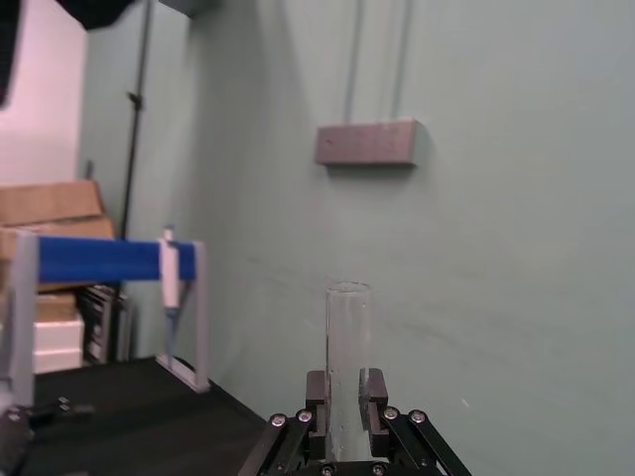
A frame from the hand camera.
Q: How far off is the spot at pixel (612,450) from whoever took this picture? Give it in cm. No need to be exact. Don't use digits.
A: fifty-seven centimetres
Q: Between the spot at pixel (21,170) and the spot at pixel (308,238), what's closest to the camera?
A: the spot at pixel (308,238)
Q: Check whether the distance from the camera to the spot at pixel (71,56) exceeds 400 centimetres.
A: no
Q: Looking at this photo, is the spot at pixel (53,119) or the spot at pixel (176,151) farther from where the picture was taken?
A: the spot at pixel (53,119)
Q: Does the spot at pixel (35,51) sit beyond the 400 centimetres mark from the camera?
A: no
